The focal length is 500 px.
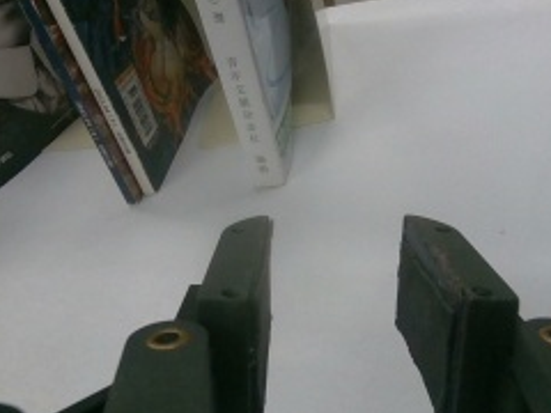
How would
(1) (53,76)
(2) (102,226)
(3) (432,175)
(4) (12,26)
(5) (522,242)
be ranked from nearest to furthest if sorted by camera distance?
(5) (522,242)
(3) (432,175)
(2) (102,226)
(4) (12,26)
(1) (53,76)

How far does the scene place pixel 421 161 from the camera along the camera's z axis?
0.239 metres

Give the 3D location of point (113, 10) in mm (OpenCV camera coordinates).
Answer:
(-80, -97, 252)

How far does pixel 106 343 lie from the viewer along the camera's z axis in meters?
0.213

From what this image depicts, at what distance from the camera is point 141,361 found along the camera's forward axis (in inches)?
2.54

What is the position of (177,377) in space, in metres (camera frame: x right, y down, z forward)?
(-0.012, 0.021, 0.062)

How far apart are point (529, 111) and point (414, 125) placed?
0.182 feet

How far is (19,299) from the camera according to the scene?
252 mm

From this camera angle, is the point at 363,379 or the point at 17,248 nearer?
the point at 363,379

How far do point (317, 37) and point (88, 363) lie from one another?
20.1cm

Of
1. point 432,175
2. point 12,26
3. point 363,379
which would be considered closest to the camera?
point 363,379

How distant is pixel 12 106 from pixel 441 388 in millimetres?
343

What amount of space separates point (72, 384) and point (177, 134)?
165 millimetres

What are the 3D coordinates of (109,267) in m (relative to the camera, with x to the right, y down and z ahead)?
(-0.082, 0.030, 0.249)

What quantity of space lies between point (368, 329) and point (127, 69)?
7.05 inches

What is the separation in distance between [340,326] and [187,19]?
238mm

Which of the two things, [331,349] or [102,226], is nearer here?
[331,349]

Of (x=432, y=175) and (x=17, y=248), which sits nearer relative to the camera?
(x=432, y=175)

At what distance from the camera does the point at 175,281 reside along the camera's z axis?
0.229 meters

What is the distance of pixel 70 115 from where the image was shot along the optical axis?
37.4 cm

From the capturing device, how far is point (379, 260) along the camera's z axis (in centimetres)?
20.2

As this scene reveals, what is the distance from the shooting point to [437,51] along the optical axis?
0.309 metres

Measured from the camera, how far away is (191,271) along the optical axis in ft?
0.754
